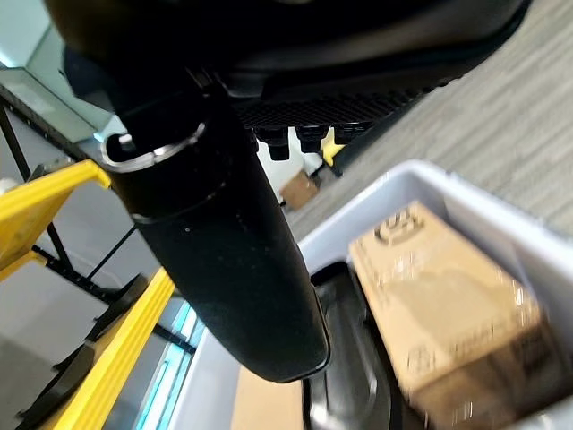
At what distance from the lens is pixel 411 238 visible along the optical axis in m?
0.334

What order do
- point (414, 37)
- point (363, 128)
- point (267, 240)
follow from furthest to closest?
point (363, 128), point (267, 240), point (414, 37)

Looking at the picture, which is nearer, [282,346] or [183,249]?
[183,249]

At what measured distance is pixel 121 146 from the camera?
2.11 inches

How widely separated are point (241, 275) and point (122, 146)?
0.038 m

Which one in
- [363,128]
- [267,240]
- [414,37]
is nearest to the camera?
[414,37]

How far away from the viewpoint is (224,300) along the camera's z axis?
7.1 cm

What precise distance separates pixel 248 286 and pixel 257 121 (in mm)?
43

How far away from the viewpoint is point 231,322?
7.6 cm

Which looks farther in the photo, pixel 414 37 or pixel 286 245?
pixel 286 245

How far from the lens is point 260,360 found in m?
0.089

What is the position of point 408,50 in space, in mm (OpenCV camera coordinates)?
(22, -31, 48)

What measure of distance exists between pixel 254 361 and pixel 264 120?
0.246 ft

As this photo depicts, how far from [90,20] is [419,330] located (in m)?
0.290

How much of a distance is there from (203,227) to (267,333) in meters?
0.040

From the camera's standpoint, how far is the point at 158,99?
0.156 feet

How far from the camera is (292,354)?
8.9 centimetres

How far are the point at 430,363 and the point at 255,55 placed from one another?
260 mm

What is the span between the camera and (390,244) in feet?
1.153

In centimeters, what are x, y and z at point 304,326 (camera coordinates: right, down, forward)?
(0.6, 3.2, 8.4)

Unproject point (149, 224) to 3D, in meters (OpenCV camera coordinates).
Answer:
(-0.029, 0.000, 0.058)

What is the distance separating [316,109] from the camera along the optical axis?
65mm
